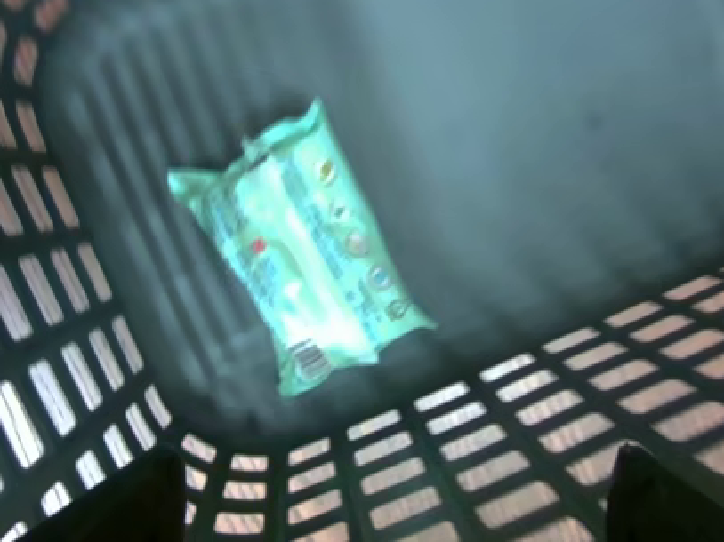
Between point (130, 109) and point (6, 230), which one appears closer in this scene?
point (6, 230)

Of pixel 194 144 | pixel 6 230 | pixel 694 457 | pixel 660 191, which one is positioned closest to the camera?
pixel 694 457

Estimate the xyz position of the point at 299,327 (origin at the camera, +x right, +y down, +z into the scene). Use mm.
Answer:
(-31, 29, 293)

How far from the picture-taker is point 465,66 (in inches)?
11.89

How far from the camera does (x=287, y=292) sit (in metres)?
0.288

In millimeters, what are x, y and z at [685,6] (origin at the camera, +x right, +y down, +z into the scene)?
(179, -146, 308)

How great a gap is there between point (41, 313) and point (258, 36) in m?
0.164

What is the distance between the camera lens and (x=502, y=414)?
25.8cm

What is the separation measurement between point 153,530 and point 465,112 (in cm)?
26.6

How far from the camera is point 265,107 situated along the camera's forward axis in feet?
0.963

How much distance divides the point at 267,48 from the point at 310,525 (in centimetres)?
22.3

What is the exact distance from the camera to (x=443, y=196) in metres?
0.308

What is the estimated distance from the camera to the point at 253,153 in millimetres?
287

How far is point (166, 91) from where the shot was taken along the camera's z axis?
0.938ft

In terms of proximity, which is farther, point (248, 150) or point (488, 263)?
point (488, 263)

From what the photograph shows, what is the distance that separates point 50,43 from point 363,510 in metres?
0.244

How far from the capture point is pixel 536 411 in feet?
0.820

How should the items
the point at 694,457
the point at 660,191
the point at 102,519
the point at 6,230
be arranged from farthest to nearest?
1. the point at 660,191
2. the point at 6,230
3. the point at 694,457
4. the point at 102,519

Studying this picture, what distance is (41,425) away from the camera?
0.655 feet

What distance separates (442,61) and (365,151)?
0.062 meters

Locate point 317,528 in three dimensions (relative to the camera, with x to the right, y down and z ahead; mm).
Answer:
(-17, 102, 229)

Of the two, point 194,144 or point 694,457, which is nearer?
point 694,457

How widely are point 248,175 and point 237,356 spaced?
9.3 centimetres
